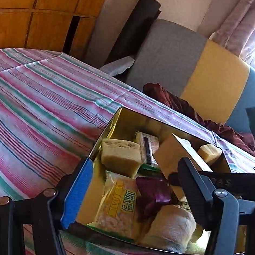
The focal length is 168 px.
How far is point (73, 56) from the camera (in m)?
1.17
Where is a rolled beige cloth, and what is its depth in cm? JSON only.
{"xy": [171, 227], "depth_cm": 16.0}
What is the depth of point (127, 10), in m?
1.18
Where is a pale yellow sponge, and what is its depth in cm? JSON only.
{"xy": [120, 156], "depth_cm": 26.1}
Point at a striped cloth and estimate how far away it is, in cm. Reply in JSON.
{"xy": [29, 98], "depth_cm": 33.7}
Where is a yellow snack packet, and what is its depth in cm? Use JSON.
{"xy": [117, 207], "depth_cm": 18.7}
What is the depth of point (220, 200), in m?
0.07
